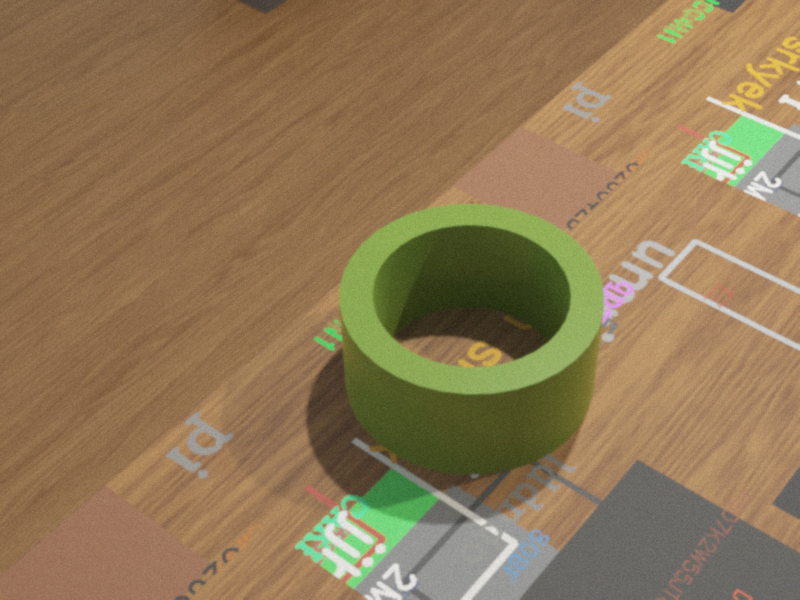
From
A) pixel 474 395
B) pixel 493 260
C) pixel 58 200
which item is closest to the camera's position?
pixel 474 395

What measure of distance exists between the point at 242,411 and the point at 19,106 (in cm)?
168.3

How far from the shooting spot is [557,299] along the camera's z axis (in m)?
0.535

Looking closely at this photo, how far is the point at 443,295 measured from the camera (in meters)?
0.566

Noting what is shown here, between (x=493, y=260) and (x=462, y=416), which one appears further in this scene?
(x=493, y=260)

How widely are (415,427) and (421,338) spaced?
70 millimetres

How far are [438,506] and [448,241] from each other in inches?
4.32

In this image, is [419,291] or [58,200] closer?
[419,291]

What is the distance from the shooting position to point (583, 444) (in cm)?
52.0

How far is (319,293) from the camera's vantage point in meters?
1.796

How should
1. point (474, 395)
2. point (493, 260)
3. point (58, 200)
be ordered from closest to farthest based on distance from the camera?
1. point (474, 395)
2. point (493, 260)
3. point (58, 200)

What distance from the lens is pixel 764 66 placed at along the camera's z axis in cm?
68.7

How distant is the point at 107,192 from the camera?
194.7 cm

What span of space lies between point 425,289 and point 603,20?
175.8 cm

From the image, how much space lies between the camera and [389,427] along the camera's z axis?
1.670ft

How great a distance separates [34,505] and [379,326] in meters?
1.167

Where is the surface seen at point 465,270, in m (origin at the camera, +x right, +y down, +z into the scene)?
(0.027, -0.012, 0.557)

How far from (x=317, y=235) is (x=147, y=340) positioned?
0.949 ft

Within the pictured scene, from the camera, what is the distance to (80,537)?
49.5 centimetres

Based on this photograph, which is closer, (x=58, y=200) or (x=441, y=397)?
(x=441, y=397)

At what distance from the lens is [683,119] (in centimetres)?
65.9

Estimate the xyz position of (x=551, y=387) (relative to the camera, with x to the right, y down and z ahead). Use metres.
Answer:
(0.055, 0.032, 0.487)

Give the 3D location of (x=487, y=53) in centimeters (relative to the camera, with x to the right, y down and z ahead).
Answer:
(14.2, -40.0, 216.6)
